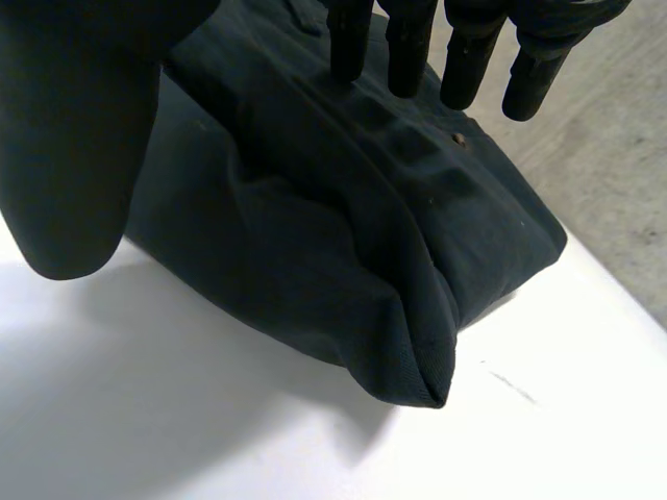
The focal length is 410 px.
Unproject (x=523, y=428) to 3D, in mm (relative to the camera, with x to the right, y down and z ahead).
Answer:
(97, 91, 204)

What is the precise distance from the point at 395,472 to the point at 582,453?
136mm

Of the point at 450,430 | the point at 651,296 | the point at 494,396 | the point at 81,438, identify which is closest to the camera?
the point at 81,438

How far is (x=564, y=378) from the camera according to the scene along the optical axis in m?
0.268

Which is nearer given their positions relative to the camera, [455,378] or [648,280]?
[455,378]

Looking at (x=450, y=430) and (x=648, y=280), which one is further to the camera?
(x=648, y=280)

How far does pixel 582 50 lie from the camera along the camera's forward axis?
61.9cm

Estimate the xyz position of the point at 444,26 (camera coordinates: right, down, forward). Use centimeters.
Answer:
(21.2, -40.8, 75.6)

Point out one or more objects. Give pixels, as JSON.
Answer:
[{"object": "thick folded cloth", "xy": [335, 249]}]

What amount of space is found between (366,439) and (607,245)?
24.48 inches

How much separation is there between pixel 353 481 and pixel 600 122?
26.47 inches

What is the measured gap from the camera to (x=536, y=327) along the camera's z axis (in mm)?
295

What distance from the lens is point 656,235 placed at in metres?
0.578

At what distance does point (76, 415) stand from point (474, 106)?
0.757m

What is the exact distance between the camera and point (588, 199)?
0.629m

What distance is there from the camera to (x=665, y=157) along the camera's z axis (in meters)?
0.566

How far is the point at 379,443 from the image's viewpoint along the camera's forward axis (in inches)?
6.07

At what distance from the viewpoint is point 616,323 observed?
440 millimetres
